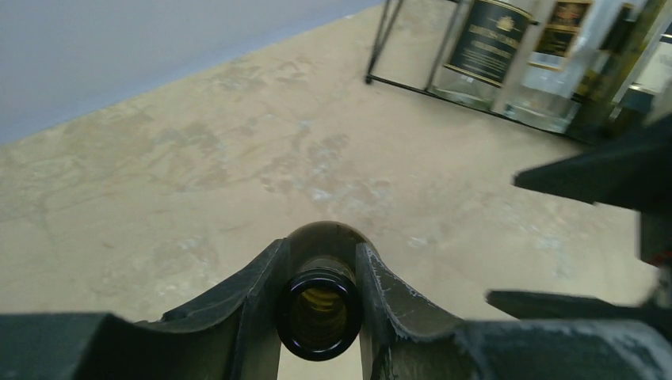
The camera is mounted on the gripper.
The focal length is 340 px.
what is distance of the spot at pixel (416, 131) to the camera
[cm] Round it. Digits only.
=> 46
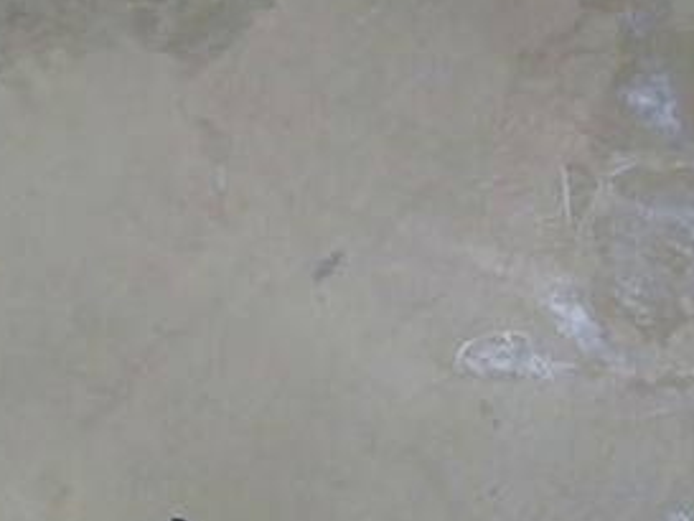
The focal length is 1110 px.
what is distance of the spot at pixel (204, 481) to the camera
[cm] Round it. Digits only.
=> 32
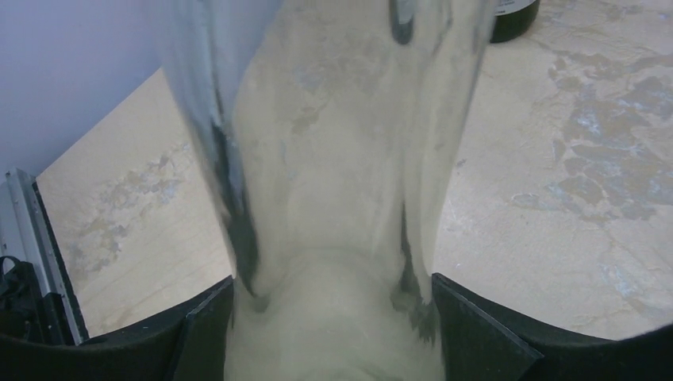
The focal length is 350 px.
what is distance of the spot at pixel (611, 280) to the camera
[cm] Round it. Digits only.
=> 23
